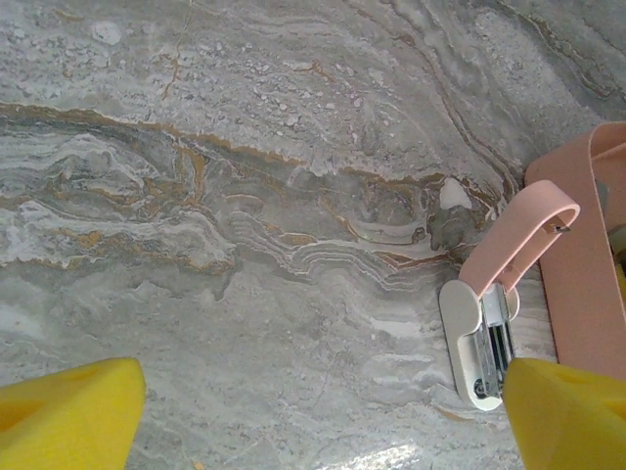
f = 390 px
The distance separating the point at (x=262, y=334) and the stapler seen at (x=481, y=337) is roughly 0.101 metres.
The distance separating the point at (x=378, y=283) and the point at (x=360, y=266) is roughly 0.012 metres.
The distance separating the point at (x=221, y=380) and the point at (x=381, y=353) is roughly 0.073 metres.
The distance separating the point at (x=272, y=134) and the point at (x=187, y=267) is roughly 0.070 metres.
